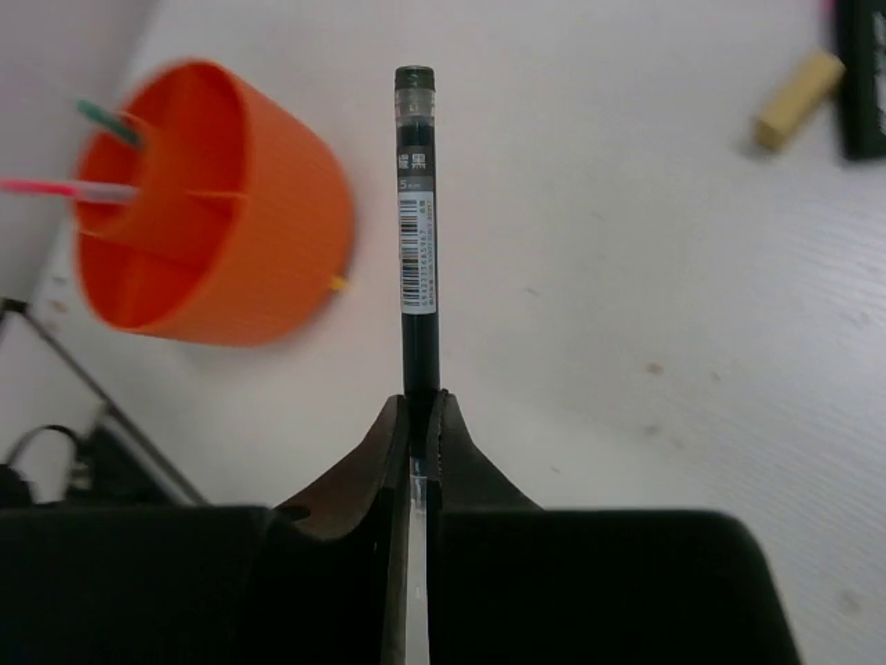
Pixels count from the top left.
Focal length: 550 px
Operator: How wide is the tan eraser located at (817, 76) from the gripper's point of view?
Robot: 0.6 inches
Operator: Looking at the orange divided cup located at (229, 248), how wide is it?
1. 10.1 inches
2. 5.5 inches
Robot: 2.
Operator: distance from the tan eraser located at (817, 76) to the orange divided cup located at (229, 248)?
1. 4.6 inches
2. 10.0 inches
3. 21.6 inches
Robot: 2.
Operator: What's the camera's distance to the tan eraser located at (817, 76)?
1. 28.9 inches
2. 8.3 inches
3. 19.1 inches
4. 12.6 inches
Robot: 2.
